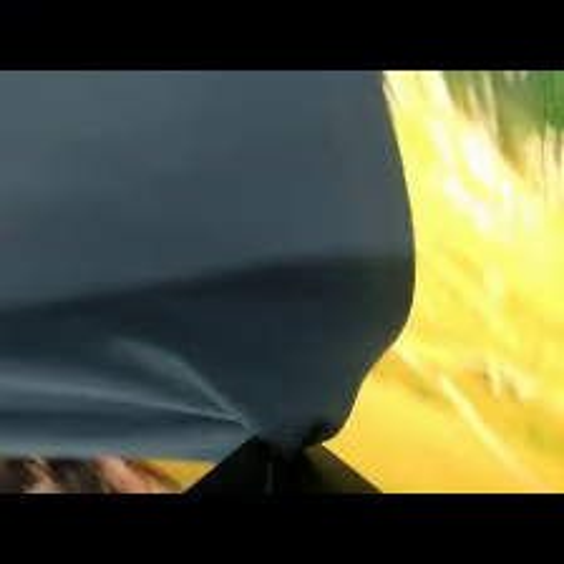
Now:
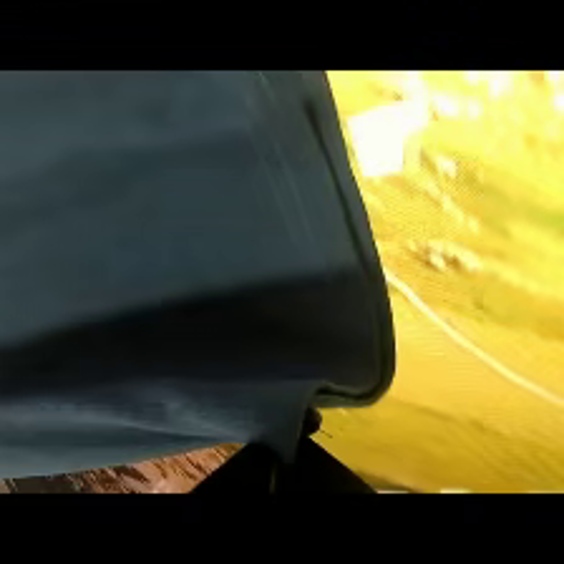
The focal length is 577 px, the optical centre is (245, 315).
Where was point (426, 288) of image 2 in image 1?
moved
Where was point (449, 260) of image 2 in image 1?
moved
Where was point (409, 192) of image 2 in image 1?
moved
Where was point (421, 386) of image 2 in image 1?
[377, 415]
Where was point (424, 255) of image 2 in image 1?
moved
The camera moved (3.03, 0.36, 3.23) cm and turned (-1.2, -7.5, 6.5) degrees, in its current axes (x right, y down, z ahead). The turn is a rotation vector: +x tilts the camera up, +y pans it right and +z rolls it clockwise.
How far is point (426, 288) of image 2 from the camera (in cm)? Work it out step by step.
In image 1: it moved, so can't triangulate
Estimated depth ≈ 19.6 cm
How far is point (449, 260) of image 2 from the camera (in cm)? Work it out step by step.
In image 1: it moved, so can't triangulate
Estimated depth ≈ 18.8 cm
